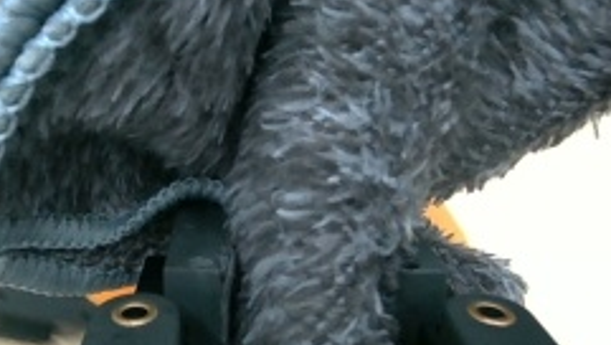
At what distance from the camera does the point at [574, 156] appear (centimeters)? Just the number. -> 33.0
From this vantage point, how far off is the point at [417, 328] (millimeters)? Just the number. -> 79
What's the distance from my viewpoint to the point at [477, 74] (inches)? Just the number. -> 3.6
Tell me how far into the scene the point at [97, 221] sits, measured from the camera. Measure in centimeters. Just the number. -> 8.4
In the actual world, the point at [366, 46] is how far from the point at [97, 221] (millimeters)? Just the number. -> 48
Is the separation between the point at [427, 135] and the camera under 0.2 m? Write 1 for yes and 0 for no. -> 1
